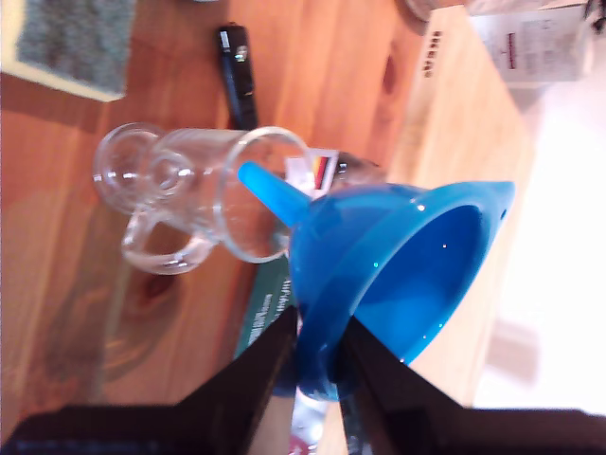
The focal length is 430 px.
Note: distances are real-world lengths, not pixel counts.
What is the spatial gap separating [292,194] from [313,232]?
1.48 inches

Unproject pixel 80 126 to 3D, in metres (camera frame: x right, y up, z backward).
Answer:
(-0.124, 0.055, -0.237)

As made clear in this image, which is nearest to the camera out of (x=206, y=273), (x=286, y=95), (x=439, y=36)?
(x=439, y=36)

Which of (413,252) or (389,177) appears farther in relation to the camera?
(389,177)

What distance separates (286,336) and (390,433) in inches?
1.62

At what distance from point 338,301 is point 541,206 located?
1.864 feet

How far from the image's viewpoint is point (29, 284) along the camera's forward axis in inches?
9.10

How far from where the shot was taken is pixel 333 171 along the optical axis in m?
0.337

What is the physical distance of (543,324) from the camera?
1.829 feet

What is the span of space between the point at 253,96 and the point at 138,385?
21.9 cm

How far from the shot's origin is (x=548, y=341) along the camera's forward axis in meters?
0.551

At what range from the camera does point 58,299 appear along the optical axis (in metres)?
0.244

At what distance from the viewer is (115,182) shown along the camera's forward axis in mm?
256

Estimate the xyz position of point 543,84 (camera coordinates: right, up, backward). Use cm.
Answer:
(31.4, 19.2, -58.2)

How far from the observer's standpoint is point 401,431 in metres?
0.066

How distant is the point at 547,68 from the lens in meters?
0.541

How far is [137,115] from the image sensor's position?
261 mm

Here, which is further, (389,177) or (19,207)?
(389,177)

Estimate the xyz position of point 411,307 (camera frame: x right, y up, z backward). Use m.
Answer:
(0.039, -0.030, -0.164)

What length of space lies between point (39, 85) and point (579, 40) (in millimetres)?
543

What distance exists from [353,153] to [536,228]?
0.972 ft

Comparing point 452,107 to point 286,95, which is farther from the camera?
point 286,95

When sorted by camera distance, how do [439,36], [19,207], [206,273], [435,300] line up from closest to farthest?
[435,300]
[19,207]
[439,36]
[206,273]
